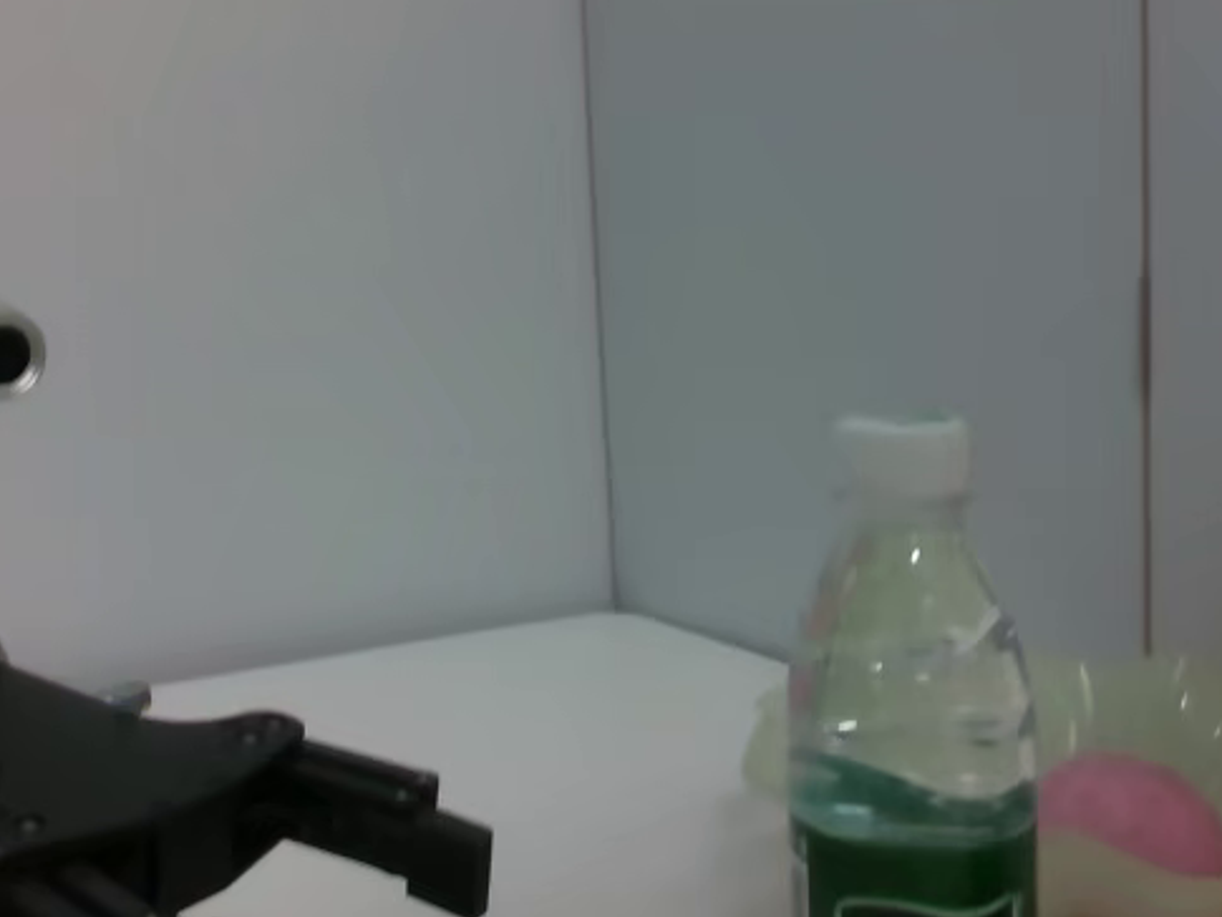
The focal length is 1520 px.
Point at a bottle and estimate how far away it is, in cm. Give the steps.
Pixel: (913, 701)
Opposite edges: (789, 710), (1031, 710)
Size in the image = 1031 - 789 = 242 px
True size ≈ 5.5 cm
Depth = focal length * true size / size in the image = 1520 * 5.5 / 242 = 34.5 cm
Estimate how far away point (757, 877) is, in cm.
53.8
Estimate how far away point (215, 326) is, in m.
0.855
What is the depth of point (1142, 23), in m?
0.596
